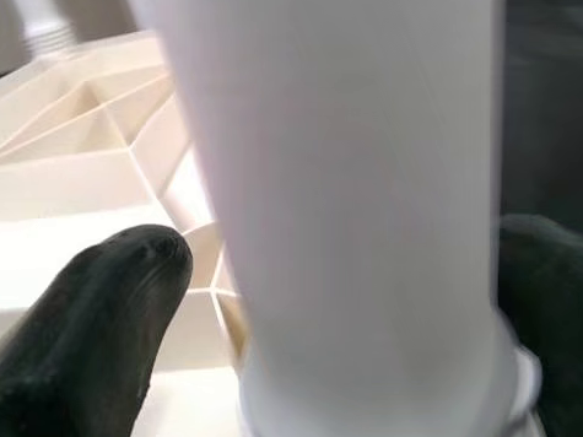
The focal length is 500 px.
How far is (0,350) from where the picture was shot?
62 millimetres

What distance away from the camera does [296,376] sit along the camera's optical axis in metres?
0.067

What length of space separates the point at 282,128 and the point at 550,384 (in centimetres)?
5.1

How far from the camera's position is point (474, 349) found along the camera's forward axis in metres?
0.067

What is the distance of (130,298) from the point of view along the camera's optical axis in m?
0.074

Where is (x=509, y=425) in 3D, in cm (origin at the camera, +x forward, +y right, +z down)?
(6.7, 2.9, 2.8)

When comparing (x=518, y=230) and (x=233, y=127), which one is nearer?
(x=233, y=127)

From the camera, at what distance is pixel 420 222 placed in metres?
0.057

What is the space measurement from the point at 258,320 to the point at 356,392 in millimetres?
16

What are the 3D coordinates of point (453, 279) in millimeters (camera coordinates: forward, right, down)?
(62, 20, 8)

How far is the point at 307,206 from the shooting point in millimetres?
56

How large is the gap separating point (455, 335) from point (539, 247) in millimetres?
20

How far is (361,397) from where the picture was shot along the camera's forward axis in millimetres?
64

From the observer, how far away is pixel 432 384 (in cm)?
6.4

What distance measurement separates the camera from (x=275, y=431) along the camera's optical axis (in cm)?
7.3

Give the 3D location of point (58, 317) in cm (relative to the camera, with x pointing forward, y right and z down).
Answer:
(6.4, -3.0, 1.3)

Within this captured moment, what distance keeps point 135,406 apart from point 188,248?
3.4 centimetres

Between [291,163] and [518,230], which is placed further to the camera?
[518,230]

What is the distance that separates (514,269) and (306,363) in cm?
3.4
